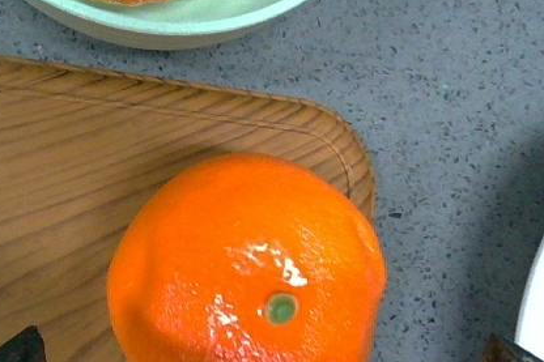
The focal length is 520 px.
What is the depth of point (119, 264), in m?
0.134
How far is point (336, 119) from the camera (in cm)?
18.7
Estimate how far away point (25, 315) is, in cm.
16.3
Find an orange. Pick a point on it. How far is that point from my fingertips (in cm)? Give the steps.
Where the fingertips would meet: at (262, 349), depth ≈ 10.2 cm
Orange: at (246, 279), depth ≈ 12.0 cm
Forward = object depth − fingertip depth = 12.0 − 10.2 = 1.8 cm
Right of the fingertips ≈ -0.2 cm
Down from the fingertips ≈ -1.3 cm
Straight-line distance = √(forward² + right² + down²) = √(1.8² + (-0.2)² + (-1.3)²) = 2.2 cm
